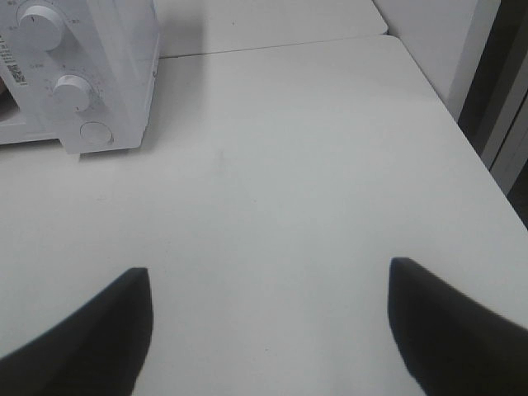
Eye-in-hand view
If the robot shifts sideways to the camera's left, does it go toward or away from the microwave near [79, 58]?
toward
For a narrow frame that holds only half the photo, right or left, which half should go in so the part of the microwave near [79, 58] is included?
left
